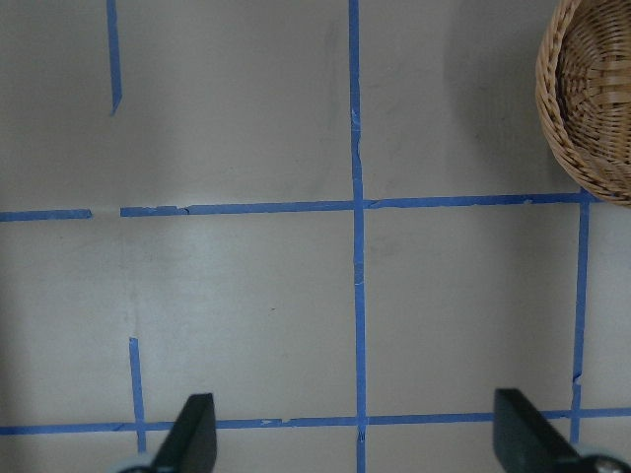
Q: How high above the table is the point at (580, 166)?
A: It's 0.070 meters up.
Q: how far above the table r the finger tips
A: I'd estimate 0.325 meters.
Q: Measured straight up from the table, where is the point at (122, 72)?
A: It's 0.000 meters up.
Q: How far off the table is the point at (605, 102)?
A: It's 0.015 meters up.
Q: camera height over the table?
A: The camera is at 0.476 meters.
